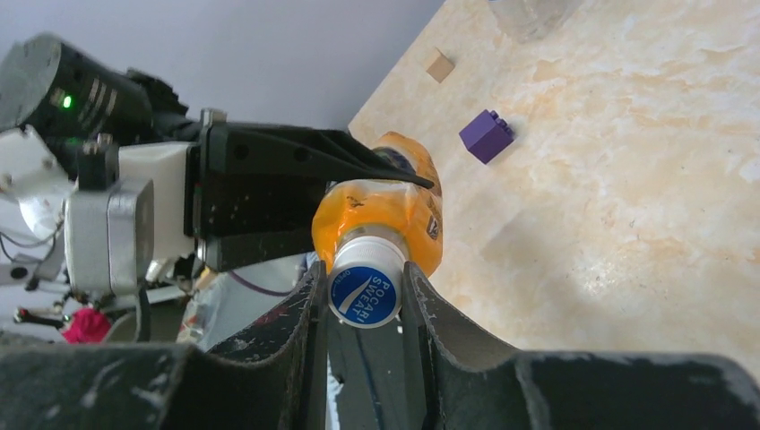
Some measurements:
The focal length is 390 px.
> If depth is the z coordinate along the optical axis, pointing away from the lens, is the depth of the bottle seen at (x=378, y=219) higher than that of the purple cube seen at (x=487, y=134)?
no
> If a vertical line is drawn on the image halfway between the white-blue cap seen at (x=365, y=277) and the purple cube seen at (x=487, y=134), is the purple cube seen at (x=487, y=134) to its right or left?
right
> If the arm must grab whichever item is horizontally nearer the right edge of the image, which does it take, the white-blue cap seen at (x=365, y=277) or the purple cube seen at (x=487, y=134)?
the purple cube
> Suppose one were moved onto the camera's line of sight to the other, both keeping their distances. Which of the white-blue cap seen at (x=365, y=277) or the purple cube seen at (x=487, y=134) would be blocked?
the purple cube
